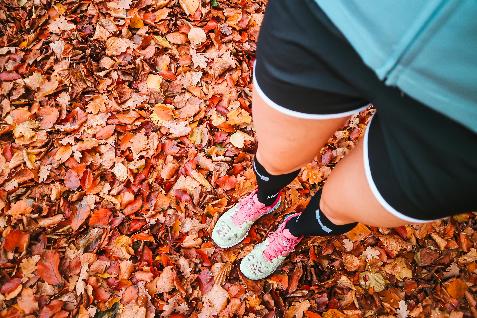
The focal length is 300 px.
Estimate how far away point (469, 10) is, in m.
0.270
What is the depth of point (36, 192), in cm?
82.9
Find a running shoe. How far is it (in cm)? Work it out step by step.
Pixel: (240, 220)
Edges: (214, 241), (280, 191)
Apparent size = √((280 − 214)² + (241 − 191)²) = 83 px
Real size ≈ 22.9 cm
Depth = focal length × real size / apparent size = 300 × 22.9 / 83 = 82.8 cm
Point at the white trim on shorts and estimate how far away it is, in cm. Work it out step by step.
Pixel: (299, 113)
Edges: (255, 89), (364, 109)
Apparent size = √((364 − 255)² + (109 − 89)²) = 111 px
Real size ≈ 15.9 cm
Depth = focal length × real size / apparent size = 300 × 15.9 / 111 = 43.0 cm
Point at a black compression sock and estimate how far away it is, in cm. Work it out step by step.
Pixel: (315, 221)
Edges: (290, 219), (355, 225)
Apparent size = √((355 − 290)² + (225 − 219)²) = 65 px
Real size ≈ 14.3 cm
Depth = focal length × real size / apparent size = 300 × 14.3 / 65 = 66.0 cm
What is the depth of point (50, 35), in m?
1.018
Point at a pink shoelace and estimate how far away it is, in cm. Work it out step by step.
Pixel: (247, 211)
Edges: (232, 221), (269, 206)
Apparent size = √((269 − 232)² + (221 − 206)²) = 40 px
Real size ≈ 11.0 cm
Depth = focal length × real size / apparent size = 300 × 11.0 / 40 = 82.5 cm
